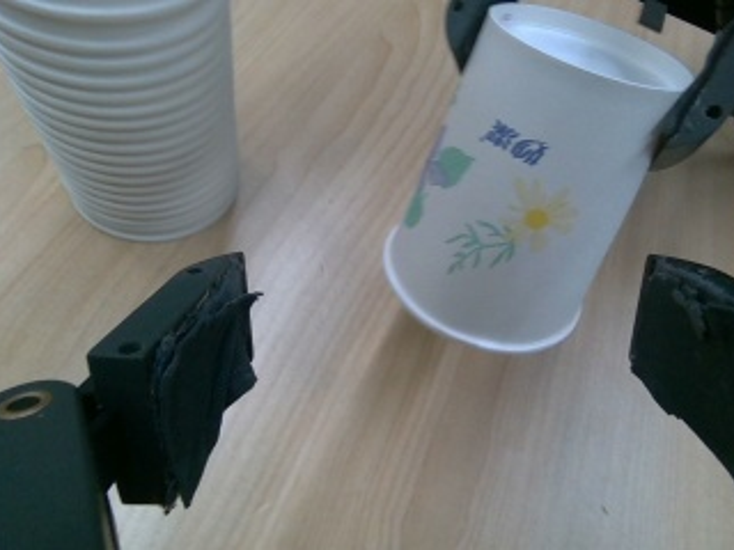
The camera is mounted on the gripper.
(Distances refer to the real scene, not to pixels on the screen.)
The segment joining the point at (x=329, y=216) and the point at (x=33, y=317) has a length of 125 millimetres.
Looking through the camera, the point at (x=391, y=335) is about 211 millimetres away.
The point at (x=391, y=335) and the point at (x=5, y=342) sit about 143 millimetres from each other.
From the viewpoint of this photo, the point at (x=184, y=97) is 163 millimetres away.
